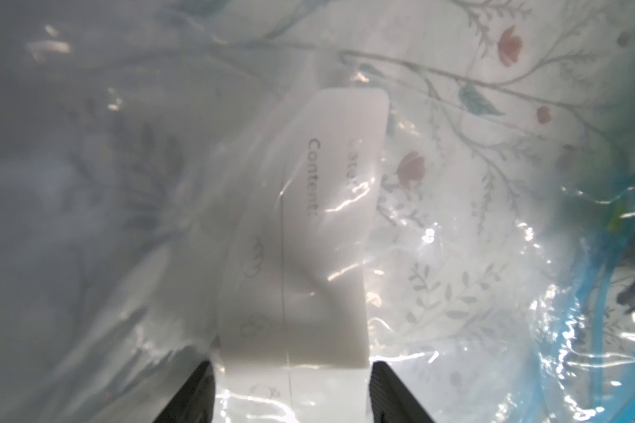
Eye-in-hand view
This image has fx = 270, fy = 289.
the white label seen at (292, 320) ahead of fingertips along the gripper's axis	9 millimeters.
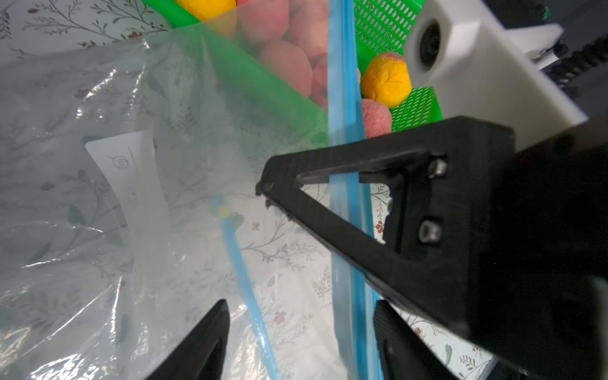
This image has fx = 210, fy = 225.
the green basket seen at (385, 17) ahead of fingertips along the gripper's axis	340 millimeters.
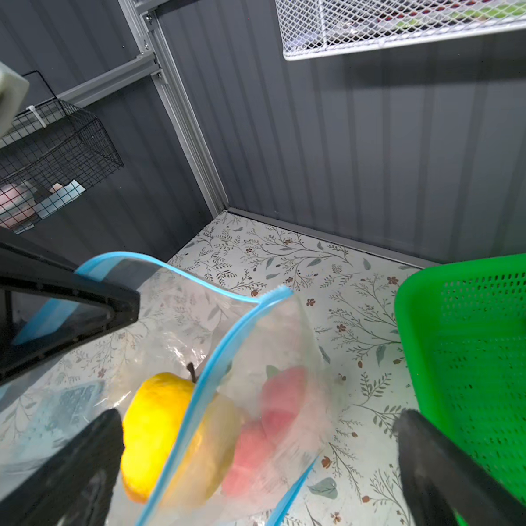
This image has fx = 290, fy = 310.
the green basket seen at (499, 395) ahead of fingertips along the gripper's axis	188 millimeters.
